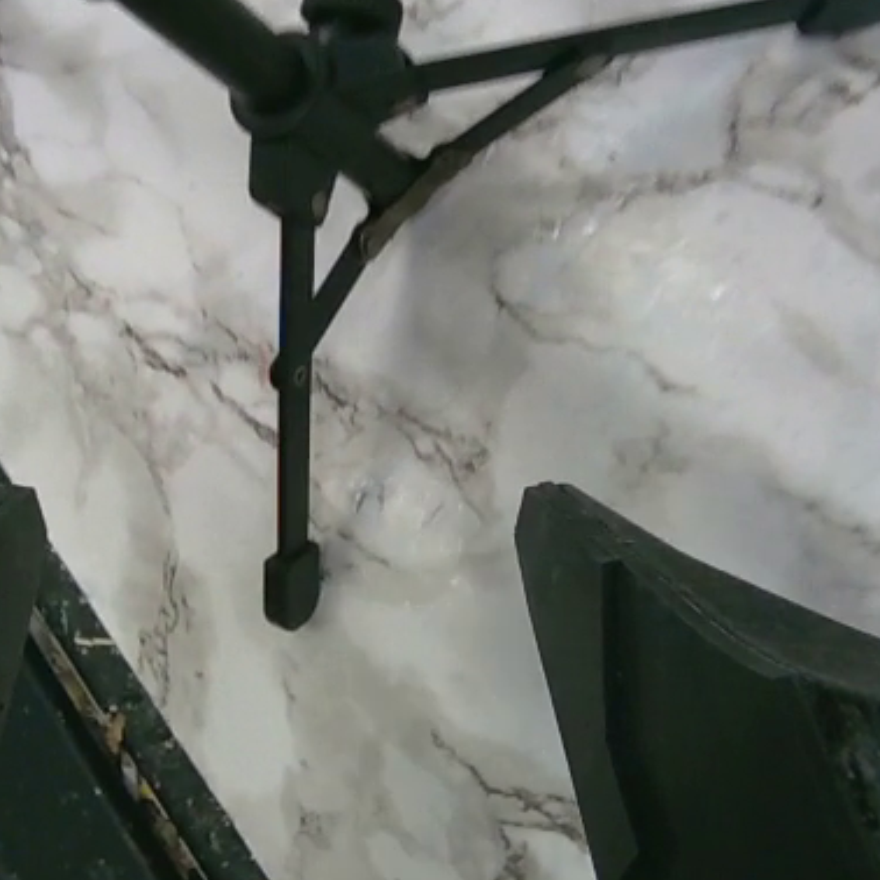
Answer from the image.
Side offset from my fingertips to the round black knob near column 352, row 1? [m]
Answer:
0.014 m to the right, roughly.
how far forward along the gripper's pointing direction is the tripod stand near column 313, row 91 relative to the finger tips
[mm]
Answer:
It's 77 mm.
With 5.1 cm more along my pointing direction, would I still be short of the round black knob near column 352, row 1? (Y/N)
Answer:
Y
